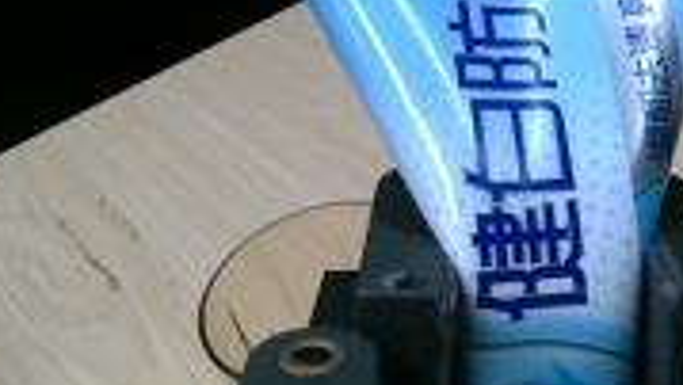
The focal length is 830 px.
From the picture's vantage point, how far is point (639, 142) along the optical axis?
0.081 metres

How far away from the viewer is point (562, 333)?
0.079 m

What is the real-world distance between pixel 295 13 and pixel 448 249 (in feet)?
1.923

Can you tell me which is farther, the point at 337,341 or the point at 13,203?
the point at 13,203

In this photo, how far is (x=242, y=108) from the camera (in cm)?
55.4

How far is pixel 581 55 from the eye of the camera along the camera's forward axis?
8.2cm

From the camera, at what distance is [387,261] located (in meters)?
0.081

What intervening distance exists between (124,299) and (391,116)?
374 mm

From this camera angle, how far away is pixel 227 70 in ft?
1.973

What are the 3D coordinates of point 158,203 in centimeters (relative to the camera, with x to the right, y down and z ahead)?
(-10.3, 0.6, 49.3)

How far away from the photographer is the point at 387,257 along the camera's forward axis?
0.081 meters

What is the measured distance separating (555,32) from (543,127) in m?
0.010

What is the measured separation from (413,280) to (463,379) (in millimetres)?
12

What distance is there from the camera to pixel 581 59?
8.2 centimetres

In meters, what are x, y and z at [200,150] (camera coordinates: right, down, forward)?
(-0.085, -0.027, 0.528)

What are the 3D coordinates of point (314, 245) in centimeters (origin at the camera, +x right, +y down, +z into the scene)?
(-0.8, 1.8, 28.9)

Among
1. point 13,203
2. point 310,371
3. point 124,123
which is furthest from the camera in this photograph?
point 124,123

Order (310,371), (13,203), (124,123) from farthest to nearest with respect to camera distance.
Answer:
(124,123) → (13,203) → (310,371)

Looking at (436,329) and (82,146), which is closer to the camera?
(436,329)

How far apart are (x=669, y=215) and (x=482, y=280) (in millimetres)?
22

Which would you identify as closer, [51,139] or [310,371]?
[310,371]

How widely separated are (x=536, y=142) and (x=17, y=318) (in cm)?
41.5

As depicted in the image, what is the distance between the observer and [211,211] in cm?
47.5
